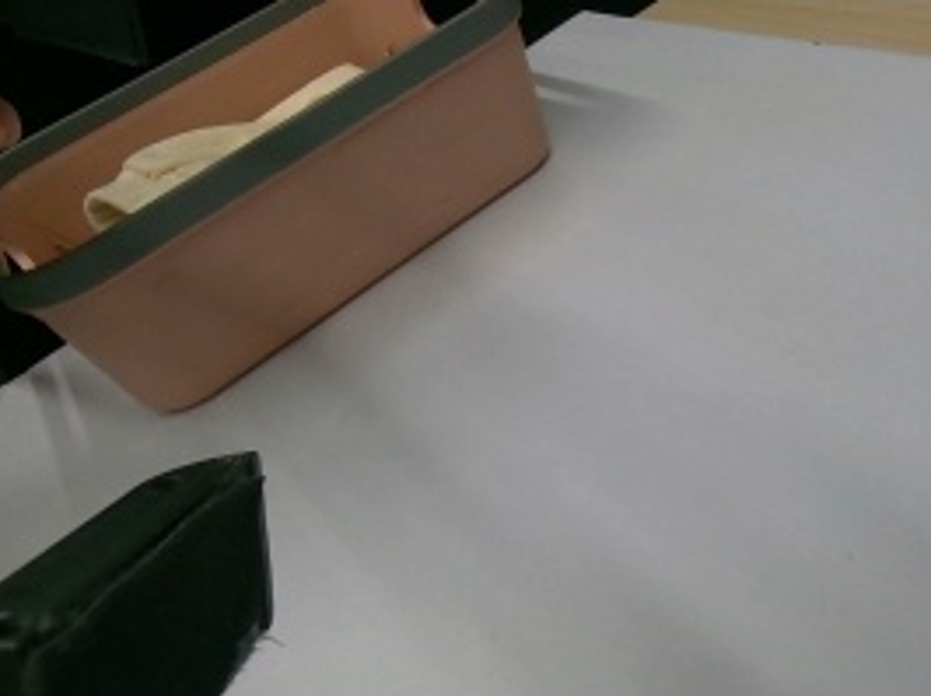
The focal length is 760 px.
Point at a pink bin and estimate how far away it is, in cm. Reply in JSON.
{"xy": [309, 211], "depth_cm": 33.6}
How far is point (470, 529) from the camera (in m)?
0.26
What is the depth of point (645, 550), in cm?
23.0
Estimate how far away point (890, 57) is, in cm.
37.0
